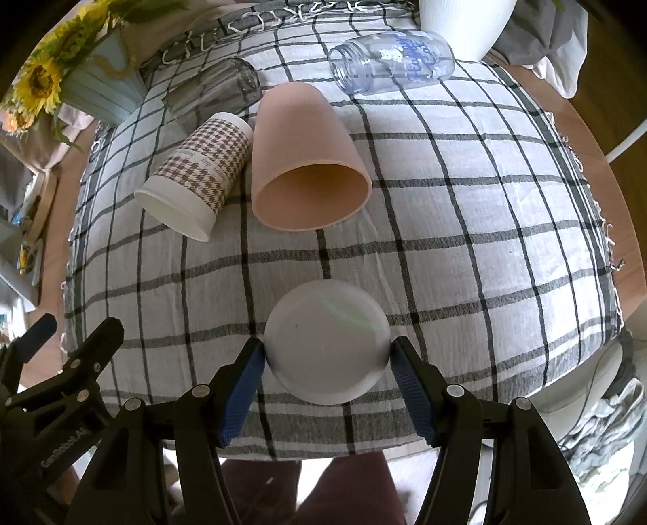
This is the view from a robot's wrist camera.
Depth to the spot at pixel x=322, y=228, please. 18.1 cm
How much more remote from the camera is the spot at pixel x=449, y=84 than the spot at pixel x=278, y=444? 4.8 cm
the spot at pixel x=299, y=388 vs the spot at pixel x=146, y=281, which is further away the spot at pixel x=146, y=281
Estimate the distance from the camera to the spot at pixel x=280, y=272. 18.0 cm
Work out how far the spot at pixel x=292, y=237 is from the camera's viewpoint. 18.3 cm
What's the distance between the spot at pixel x=146, y=281 and the spot at pixel x=280, y=272? 13.5 cm
